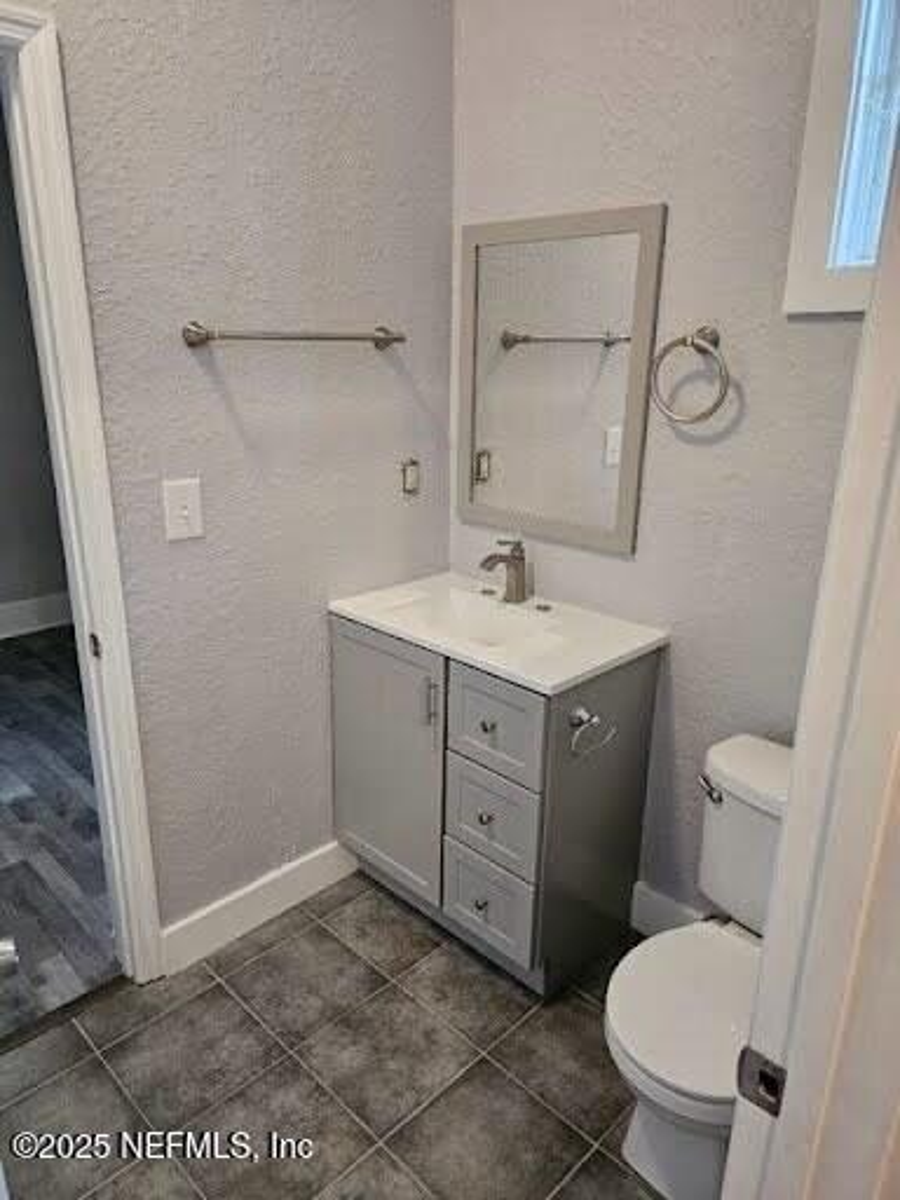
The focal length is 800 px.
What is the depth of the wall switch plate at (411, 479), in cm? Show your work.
Edge pixels: (410, 457), (410, 497)
Physical span ≈ 11.3 cm
Apparent span = 497 - 457 = 40 px
Depth = focal length · physical span / apparent span = 800 · 11.3 / 40 = 226.0 cm
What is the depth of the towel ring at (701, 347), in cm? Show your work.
Edge pixels: (697, 327), (697, 425)
Physical span ≈ 21.6 cm
Apparent span = 425 - 327 = 98 px
Depth = focal length · physical span / apparent span = 800 · 21.6 / 98 = 176.3 cm
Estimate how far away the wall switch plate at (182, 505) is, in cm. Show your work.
Edge pixels: (180, 478), (185, 540)
Physical span ≈ 14.3 cm
Apparent span = √((185 - 180)² + (540 - 478)²) = 62 px
Depth = focal length · physical span / apparent span = 800 · 14.3 / 62 = 184.5 cm
